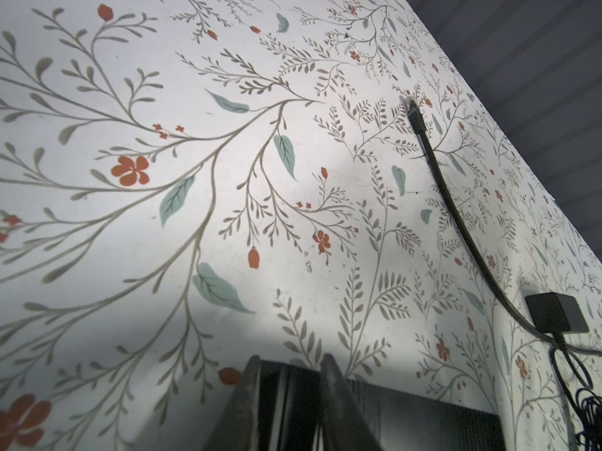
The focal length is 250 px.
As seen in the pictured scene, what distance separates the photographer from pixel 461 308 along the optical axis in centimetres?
21.2

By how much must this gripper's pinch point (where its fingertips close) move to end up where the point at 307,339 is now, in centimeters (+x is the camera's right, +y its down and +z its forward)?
(0.8, 0.4, 3.7)

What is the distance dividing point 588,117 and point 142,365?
0.685m

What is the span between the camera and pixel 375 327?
0.516 ft

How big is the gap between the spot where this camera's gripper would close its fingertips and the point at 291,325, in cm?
3.5

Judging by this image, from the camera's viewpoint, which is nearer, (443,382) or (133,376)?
(133,376)

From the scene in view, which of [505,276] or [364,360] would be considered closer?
[364,360]

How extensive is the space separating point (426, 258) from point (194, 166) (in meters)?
0.185

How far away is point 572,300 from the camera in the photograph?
0.901 ft

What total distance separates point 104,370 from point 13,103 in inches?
4.21

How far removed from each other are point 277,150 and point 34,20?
13.0 cm

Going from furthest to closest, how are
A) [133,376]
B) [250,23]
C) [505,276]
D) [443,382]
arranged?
[505,276]
[250,23]
[443,382]
[133,376]

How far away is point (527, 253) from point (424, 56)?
304 millimetres

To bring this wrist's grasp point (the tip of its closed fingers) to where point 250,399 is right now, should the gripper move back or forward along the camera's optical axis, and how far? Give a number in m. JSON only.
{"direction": "back", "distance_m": 0.023}

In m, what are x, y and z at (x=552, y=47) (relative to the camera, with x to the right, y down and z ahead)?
(0.412, -0.273, 0.432)

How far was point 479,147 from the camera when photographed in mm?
380

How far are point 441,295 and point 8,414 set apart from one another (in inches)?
9.32

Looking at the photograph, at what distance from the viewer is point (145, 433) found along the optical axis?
8.6cm

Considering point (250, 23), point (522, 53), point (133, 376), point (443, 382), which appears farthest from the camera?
point (522, 53)

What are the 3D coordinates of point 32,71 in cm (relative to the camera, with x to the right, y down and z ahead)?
(-11.8, -6.4, 10.7)

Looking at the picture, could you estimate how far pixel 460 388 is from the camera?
17.7 centimetres

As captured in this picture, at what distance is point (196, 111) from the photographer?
0.145 m

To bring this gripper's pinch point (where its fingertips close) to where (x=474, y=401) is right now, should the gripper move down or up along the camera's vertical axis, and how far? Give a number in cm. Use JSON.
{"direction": "down", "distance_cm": 6.3}

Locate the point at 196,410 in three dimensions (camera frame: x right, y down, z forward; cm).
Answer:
(-4.0, 6.7, 9.6)

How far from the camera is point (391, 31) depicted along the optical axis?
371mm

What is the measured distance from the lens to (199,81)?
6.05 inches

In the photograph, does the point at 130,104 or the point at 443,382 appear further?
the point at 443,382
